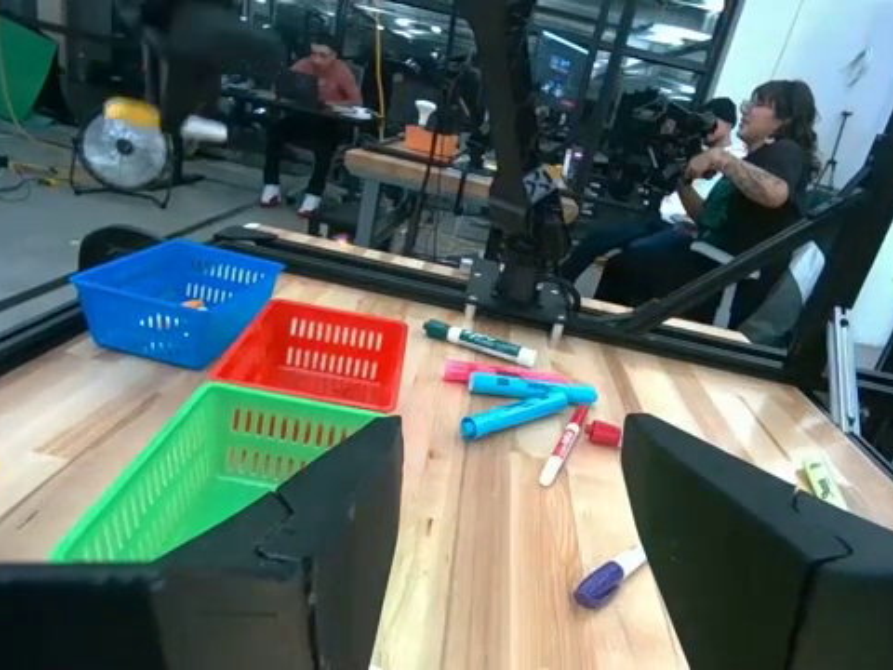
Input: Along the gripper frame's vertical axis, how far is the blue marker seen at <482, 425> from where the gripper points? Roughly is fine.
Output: down by 16 cm
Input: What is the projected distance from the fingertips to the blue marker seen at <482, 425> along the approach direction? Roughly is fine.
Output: 32 cm
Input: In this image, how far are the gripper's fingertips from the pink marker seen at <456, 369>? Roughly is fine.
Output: 45 cm
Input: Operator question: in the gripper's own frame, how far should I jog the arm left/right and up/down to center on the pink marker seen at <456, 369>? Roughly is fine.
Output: left by 2 cm, down by 16 cm
